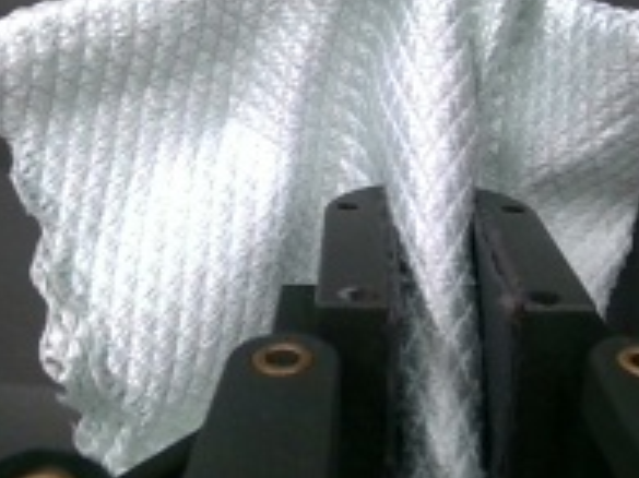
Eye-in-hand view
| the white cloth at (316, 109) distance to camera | 125 millimetres |
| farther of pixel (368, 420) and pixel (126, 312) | pixel (126, 312) |
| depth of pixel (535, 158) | 135 millimetres |
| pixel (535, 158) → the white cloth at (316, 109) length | 44 millimetres |
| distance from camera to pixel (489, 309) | 87 millimetres |
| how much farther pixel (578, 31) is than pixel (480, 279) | 36 millimetres |
